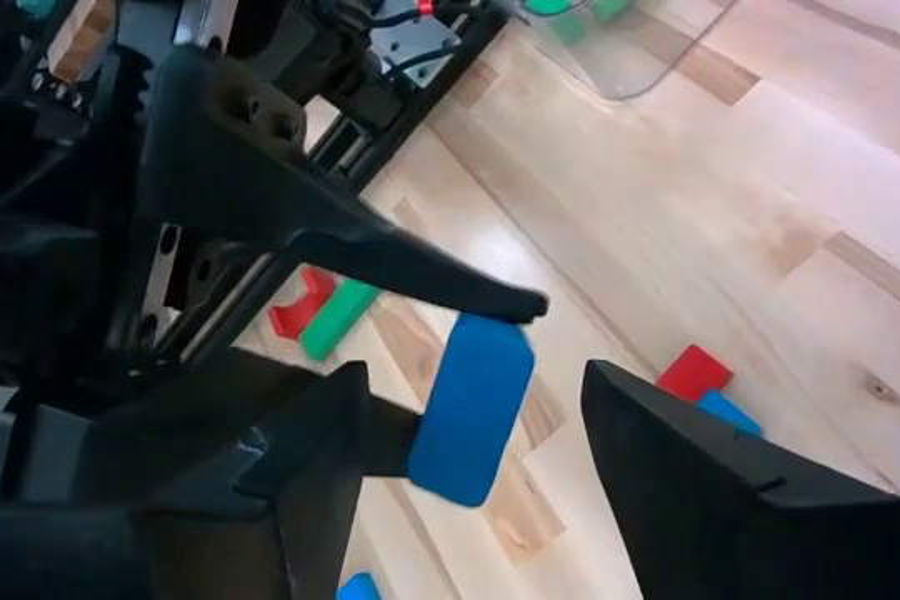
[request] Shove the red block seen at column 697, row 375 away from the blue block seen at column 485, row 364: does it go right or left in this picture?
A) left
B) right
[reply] B
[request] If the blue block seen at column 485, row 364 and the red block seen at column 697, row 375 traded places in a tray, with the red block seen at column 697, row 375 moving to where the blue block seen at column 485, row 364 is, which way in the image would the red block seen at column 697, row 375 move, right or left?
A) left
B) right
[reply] A
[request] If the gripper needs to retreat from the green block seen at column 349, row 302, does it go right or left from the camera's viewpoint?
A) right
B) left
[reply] A
